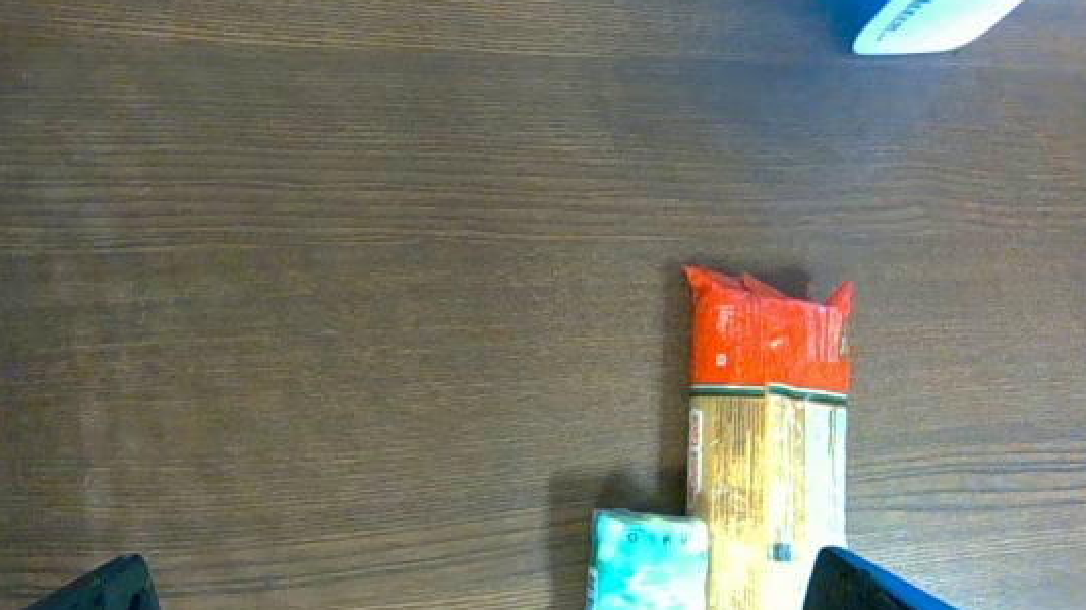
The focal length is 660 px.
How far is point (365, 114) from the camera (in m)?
0.345
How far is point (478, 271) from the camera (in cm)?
34.6
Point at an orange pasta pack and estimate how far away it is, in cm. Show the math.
Position in the image: (771, 352)
Edges: (688, 493), (842, 494)
Size in the image = √((842 − 688)² + (494 − 493)²) = 154 px
Real size ≈ 7.6 cm
Depth = focal length × real size / size in the image = 660 × 7.6 / 154 = 32.6 cm
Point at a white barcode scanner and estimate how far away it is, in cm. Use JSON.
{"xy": [928, 19], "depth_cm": 37.3}
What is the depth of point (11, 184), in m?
0.310
